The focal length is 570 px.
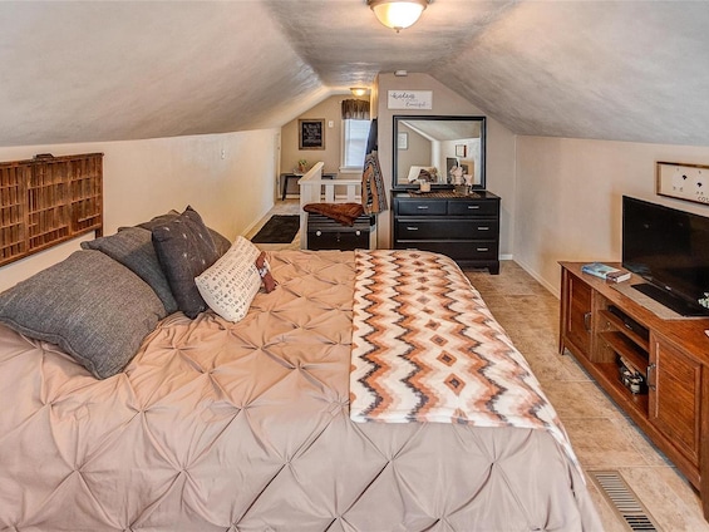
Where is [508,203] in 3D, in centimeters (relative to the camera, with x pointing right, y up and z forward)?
(168, 68, 615)

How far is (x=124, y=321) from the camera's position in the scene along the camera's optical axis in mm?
1972

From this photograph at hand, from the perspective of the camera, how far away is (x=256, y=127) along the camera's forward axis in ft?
23.9

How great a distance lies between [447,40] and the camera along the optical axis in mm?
3809

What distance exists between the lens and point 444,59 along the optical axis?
15.0 ft

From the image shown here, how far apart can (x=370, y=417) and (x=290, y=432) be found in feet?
0.75

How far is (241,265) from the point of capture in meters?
2.62

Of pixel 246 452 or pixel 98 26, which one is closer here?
pixel 246 452

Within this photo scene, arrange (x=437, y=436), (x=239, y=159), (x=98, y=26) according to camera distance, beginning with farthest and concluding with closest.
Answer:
(x=239, y=159) > (x=98, y=26) > (x=437, y=436)

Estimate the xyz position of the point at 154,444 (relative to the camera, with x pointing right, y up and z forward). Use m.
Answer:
(-0.55, -0.50, 1.59)

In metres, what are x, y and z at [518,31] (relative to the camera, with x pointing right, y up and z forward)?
(0.88, 1.25, 3.02)

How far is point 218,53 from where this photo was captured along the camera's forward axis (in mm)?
2964

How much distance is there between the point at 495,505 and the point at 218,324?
1259mm

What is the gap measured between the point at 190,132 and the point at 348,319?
9.30ft

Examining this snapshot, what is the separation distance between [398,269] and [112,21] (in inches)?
71.1

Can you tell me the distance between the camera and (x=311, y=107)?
10.00 meters

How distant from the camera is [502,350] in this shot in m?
1.98

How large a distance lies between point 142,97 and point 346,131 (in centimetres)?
822

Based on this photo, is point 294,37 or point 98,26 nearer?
point 98,26

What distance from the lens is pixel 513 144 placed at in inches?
237

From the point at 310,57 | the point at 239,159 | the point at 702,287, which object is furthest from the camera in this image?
the point at 239,159

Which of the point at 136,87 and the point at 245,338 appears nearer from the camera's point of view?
the point at 245,338

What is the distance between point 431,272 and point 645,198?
4.77 ft
